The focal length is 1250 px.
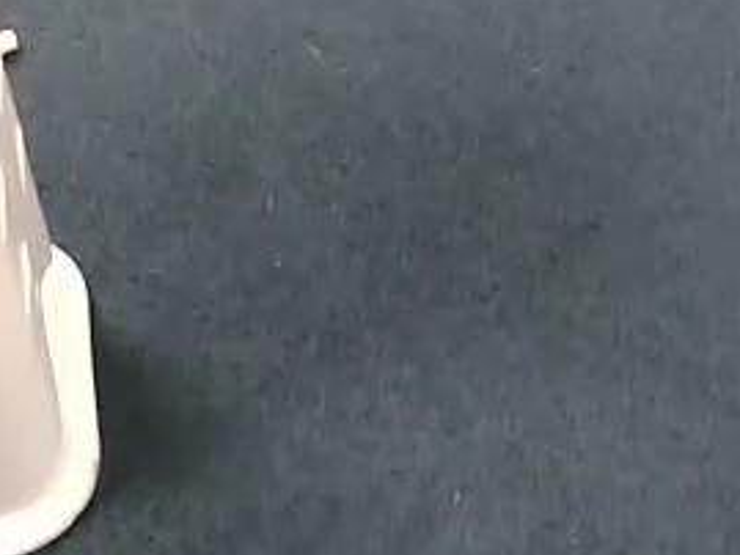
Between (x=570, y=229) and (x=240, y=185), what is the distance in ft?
0.223

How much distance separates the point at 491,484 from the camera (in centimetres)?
21.4

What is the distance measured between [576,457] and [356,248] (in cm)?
6.2

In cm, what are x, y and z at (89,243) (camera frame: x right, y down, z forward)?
(-5.6, -0.7, 25.0)

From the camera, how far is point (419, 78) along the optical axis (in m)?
0.280

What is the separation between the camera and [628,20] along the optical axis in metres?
0.293

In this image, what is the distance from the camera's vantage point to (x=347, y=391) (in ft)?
0.743

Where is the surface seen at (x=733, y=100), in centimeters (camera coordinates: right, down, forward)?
(7.9, -3.8, 27.6)

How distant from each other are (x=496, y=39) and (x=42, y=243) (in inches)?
4.70

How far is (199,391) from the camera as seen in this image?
0.743 feet

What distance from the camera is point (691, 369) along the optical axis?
0.230 meters

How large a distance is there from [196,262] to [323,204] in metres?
0.029

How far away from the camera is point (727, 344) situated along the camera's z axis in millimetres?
233

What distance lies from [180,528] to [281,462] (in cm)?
2.1

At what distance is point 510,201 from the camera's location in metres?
0.257

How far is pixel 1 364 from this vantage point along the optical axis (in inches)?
7.09

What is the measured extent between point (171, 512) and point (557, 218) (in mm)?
99

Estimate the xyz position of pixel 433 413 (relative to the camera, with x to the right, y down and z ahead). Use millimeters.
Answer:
(11, 24, 223)
